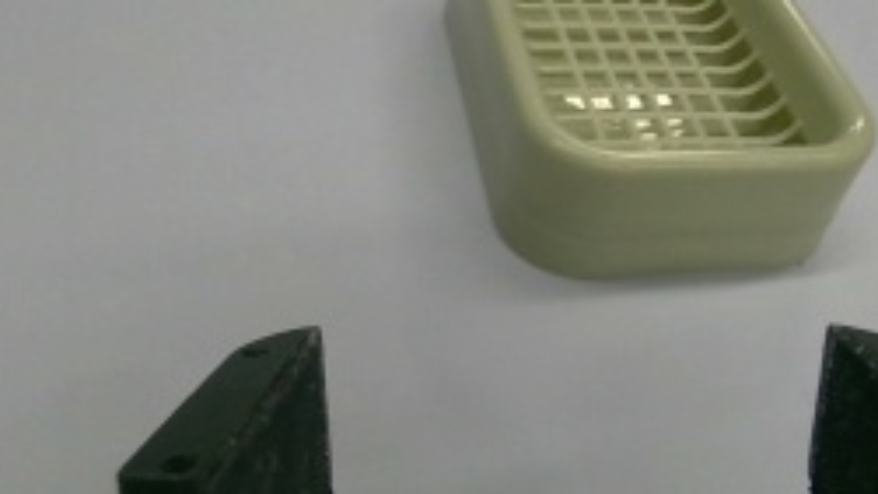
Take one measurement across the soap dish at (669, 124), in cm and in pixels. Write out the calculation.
Physical span ≈ 9.6 cm
Opposite edges: (463, 94), (858, 94)
Span in pixels = 858 − 463 = 395 px
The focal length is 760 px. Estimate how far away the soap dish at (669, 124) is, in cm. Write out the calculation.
Depth = focal length × physical span ÷ span in pixels = 760 × 9.6 ÷ 395 = 18.5 cm
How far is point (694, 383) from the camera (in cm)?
16.4
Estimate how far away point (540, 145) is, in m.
0.156
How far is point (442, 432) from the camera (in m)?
0.149
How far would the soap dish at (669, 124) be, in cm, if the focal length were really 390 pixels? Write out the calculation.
Depth = focal length × physical span ÷ span in pixels = 390 × 9.6 ÷ 395 = 9.5 cm
